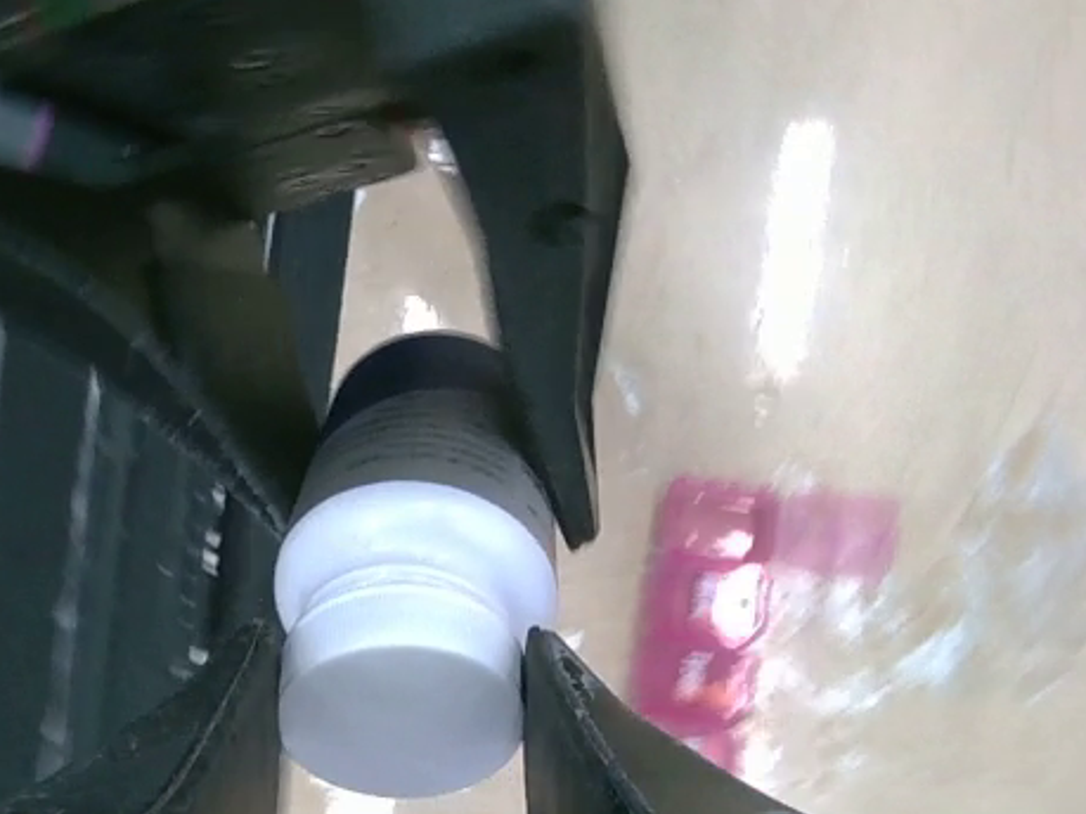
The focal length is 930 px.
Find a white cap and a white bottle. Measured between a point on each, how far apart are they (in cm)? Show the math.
White cap: pixel (403, 670), depth ~ 13.6 cm
White bottle: pixel (412, 576), depth ~ 14.5 cm
Difference in the image plane ~ 1.3 cm
Depth difference = 14.5 - 13.6 = 0.9 cm
Distance = sqrt(difference in the image plane**2 + depth difference**2) = sqrt(1.3**2 + 0.9**2) = 1.6 cm
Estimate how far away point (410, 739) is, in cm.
14.5
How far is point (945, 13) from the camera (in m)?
0.343
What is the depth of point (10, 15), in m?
0.108
